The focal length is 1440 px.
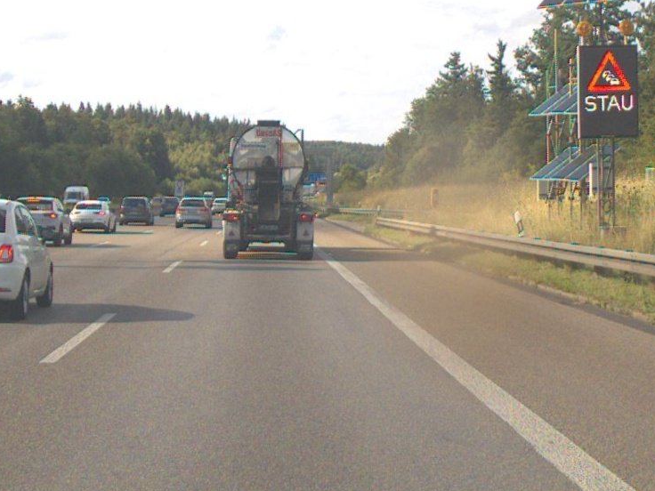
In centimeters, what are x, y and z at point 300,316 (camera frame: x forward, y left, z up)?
(1954, 37, -91)

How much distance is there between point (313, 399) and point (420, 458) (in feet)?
8.39

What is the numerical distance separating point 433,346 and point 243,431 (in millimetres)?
6100

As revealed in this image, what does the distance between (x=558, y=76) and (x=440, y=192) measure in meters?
33.1

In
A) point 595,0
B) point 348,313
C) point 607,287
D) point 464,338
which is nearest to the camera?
point 464,338

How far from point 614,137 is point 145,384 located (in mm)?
23504

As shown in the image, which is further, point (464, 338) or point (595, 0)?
point (595, 0)

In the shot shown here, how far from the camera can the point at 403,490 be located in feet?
25.1

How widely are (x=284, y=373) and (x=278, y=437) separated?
3.70 meters

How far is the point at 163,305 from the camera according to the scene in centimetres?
2130

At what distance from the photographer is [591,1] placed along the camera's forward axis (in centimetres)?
3367

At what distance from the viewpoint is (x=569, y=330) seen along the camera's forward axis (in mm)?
17747

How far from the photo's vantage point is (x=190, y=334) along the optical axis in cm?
1693

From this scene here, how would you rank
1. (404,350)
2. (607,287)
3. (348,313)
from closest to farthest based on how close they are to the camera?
1. (404,350)
2. (348,313)
3. (607,287)

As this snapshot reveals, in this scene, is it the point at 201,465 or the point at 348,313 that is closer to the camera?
the point at 201,465

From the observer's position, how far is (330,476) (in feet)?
26.8

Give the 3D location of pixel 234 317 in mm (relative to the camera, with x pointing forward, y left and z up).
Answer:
(18933, 1221, -906)

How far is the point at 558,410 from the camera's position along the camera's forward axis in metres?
10.8

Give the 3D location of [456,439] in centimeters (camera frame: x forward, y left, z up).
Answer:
(950, -84, -122)

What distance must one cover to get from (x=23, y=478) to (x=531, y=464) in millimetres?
2928

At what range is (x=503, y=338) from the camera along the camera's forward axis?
54.5ft

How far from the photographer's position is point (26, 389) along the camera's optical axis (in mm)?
11648

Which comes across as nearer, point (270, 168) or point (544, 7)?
point (544, 7)
